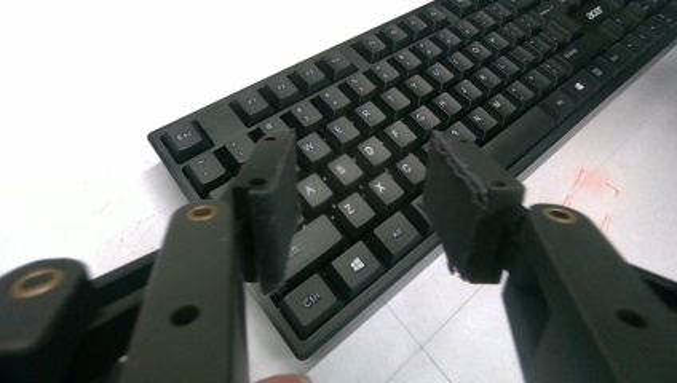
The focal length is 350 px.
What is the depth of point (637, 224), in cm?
19.4
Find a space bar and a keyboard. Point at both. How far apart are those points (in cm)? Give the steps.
Space bar: pixel (527, 131), depth ≈ 19.5 cm
Keyboard: pixel (492, 72), depth ≈ 21.7 cm
Difference in the image plane ≈ 4.2 cm
Depth difference = 21.7 - 19.5 = 2.2 cm
Distance = √(difference in the image plane² + depth difference²) = √(4.2² + 2.2²) = 4.7 cm
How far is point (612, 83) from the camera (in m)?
0.229
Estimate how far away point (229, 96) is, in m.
0.183
